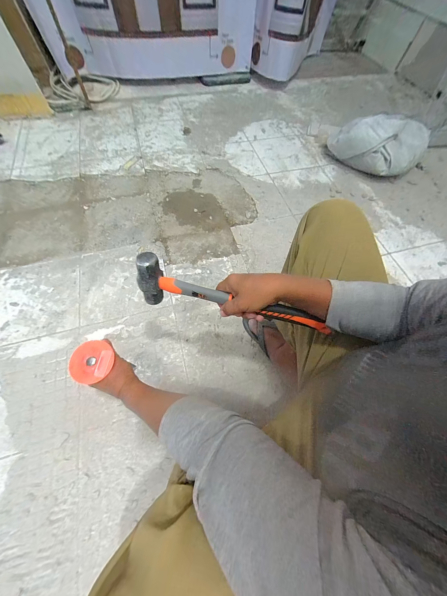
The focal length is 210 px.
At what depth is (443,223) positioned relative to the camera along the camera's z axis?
1.023 m

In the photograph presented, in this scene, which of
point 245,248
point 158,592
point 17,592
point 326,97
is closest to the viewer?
point 158,592

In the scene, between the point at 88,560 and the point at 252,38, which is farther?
the point at 252,38

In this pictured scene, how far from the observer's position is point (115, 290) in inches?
29.19

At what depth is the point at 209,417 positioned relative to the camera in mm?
300

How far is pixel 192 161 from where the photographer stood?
1085mm

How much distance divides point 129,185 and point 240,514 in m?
1.173

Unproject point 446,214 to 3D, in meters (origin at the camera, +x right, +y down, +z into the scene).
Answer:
(1.127, -0.422, 1.059)

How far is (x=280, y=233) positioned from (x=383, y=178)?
71.3 centimetres

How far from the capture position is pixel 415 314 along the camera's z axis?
0.280 metres

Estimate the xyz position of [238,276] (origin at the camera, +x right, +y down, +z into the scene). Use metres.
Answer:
(0.025, -0.036, 0.356)

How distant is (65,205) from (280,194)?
97.9 cm

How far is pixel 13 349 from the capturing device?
639mm

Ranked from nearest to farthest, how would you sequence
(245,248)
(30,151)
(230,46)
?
(245,248), (30,151), (230,46)

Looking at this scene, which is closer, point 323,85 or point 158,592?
point 158,592

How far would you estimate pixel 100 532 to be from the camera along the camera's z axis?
0.476 metres

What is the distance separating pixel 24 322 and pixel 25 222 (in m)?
0.472

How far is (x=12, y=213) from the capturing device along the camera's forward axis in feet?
2.905

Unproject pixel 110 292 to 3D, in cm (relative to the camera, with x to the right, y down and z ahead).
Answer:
(-39.7, -2.0, 73.8)

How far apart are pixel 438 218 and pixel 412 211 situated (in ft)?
0.428

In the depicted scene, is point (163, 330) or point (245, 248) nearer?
point (163, 330)

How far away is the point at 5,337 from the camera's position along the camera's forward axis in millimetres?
655

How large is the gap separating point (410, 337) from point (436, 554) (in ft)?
0.709
